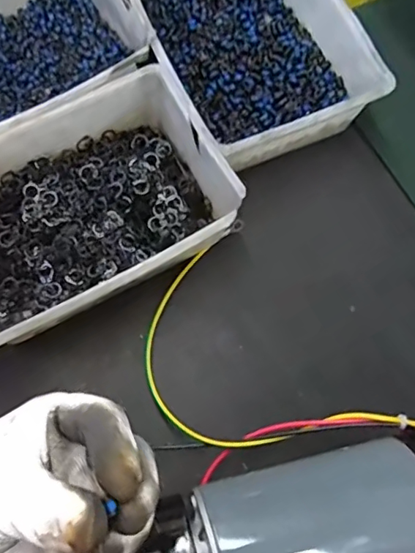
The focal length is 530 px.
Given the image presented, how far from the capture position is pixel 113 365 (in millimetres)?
360

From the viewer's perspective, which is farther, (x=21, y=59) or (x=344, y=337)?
(x=21, y=59)

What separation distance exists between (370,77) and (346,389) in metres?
0.220

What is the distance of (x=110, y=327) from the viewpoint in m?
0.371

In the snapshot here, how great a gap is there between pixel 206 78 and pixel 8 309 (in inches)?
9.72

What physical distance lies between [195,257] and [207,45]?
189 mm

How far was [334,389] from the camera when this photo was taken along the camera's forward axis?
1.222ft

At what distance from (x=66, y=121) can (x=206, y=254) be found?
0.141 metres

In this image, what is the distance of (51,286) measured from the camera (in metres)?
0.373

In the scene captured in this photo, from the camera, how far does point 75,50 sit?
1.493ft

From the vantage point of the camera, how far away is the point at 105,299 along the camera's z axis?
378mm

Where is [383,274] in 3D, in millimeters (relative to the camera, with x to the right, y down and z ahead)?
(129, 0, 408)

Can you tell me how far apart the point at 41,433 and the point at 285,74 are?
1.153 feet

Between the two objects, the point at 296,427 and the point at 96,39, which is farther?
the point at 96,39

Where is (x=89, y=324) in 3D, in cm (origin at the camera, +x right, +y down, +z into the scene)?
(-8.4, 3.4, 37.1)

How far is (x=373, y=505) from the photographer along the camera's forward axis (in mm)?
279

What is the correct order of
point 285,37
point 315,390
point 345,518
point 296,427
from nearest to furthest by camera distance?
point 345,518 → point 296,427 → point 315,390 → point 285,37

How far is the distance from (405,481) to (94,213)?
0.867ft

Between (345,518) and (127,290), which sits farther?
(127,290)

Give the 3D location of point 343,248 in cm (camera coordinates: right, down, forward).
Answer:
(10.2, -2.0, 41.8)

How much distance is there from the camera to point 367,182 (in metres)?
0.438

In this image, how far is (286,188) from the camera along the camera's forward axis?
42.7cm

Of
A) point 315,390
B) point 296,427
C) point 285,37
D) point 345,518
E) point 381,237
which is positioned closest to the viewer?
point 345,518
